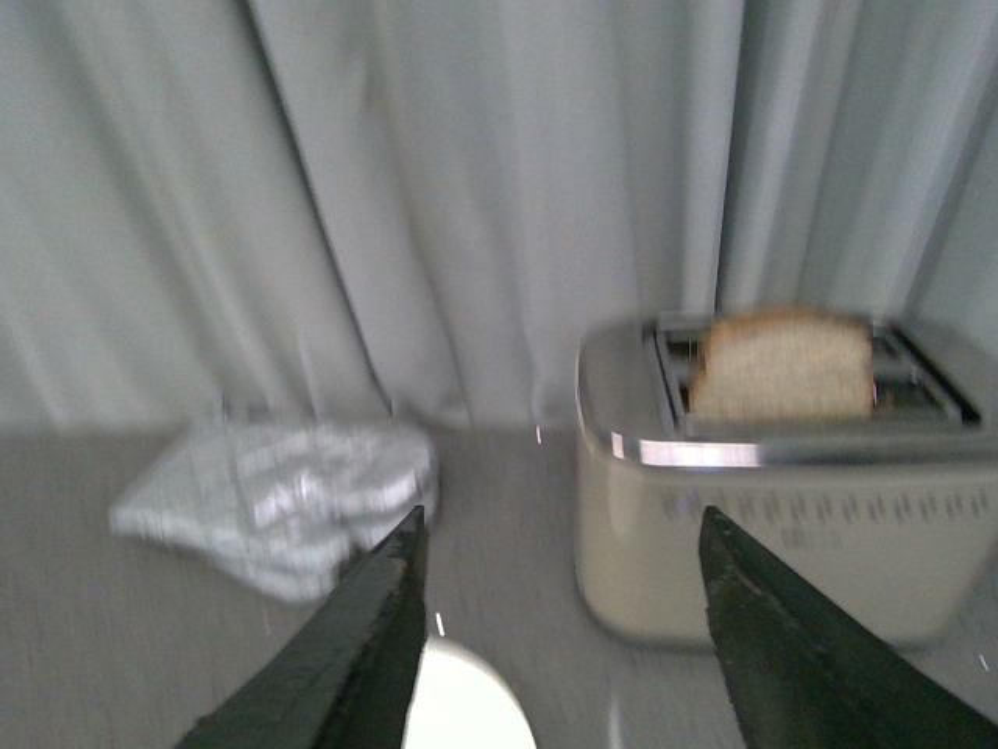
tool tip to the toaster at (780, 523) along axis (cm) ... 18
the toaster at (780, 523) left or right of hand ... right
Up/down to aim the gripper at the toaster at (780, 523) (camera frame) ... down
